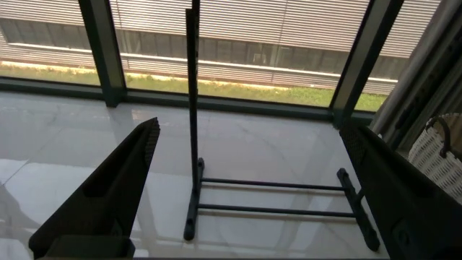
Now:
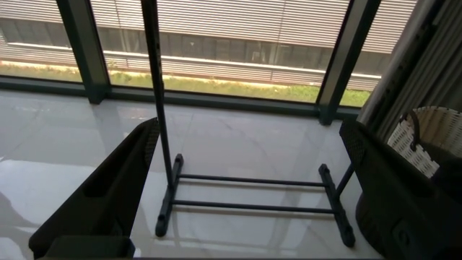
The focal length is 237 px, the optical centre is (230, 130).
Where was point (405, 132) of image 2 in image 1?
[432, 139]
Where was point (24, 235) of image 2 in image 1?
hidden
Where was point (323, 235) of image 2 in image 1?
[348, 239]
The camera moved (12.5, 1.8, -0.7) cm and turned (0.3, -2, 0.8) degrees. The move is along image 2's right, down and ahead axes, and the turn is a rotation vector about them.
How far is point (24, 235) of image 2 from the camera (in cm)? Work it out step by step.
In image 1: hidden, so can't triangulate
Depth ≈ 70.3 cm
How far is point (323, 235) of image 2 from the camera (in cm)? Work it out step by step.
In image 1: (348, 239)
Lens distortion: small
Without the rotation = (348, 239) rotated by (-0.3, 2, -0.8) degrees = (360, 241)
Parallax in x = 360 − 323 = 37 px
Pixels from centre = 360 − 230 = 130 px
Depth = (focal length × move right − pixels from centre × move ahead) ÷ parallax = (237 × 12.5 − 130 × (-0.7)) ÷ 37 = (2962.5 − (-91)) ÷ 37 = 3053.5 ÷ 37 = 82.5 cm
